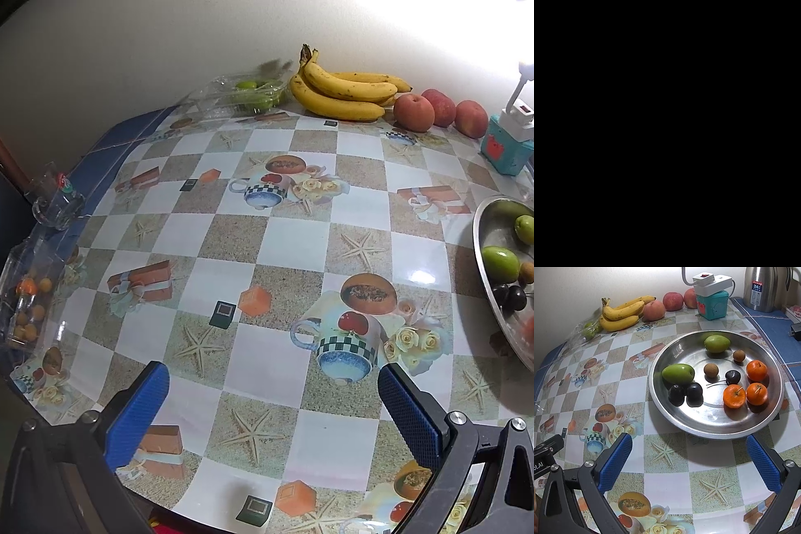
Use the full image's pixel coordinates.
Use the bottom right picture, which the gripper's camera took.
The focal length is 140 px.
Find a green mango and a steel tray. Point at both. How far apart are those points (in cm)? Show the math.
Green mango: pixel (678, 374), depth ≈ 22.9 cm
Steel tray: pixel (666, 406), depth ≈ 20.5 cm
Difference across the image ≈ 5.5 cm
Depth difference = 22.9 - 20.5 = 2.4 cm
Total distance = √(difference across the image² + depth difference²) = √(5.5² + 2.4²) = 6.0 cm
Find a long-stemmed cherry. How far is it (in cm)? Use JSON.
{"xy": [732, 377], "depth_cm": 22.7}
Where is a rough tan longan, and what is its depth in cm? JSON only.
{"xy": [711, 370], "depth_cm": 24.0}
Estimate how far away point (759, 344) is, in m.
0.248
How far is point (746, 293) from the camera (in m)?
0.386
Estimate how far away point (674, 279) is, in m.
0.391
